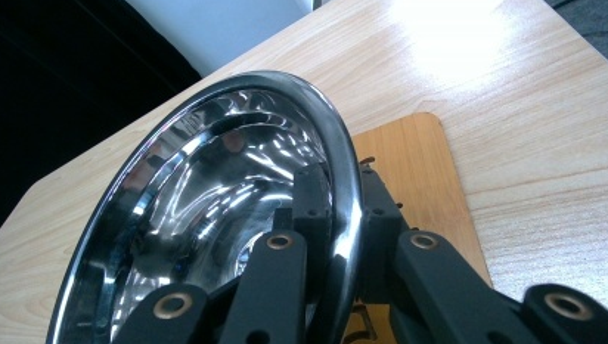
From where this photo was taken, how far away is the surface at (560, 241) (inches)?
4.6 inches
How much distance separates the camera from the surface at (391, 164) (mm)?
173 millimeters
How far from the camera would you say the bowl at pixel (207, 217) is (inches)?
7.3 inches
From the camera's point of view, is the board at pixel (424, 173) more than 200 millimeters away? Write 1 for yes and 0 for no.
0
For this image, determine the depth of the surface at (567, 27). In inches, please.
6.5 inches
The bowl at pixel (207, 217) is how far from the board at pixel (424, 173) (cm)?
12.2 centimeters
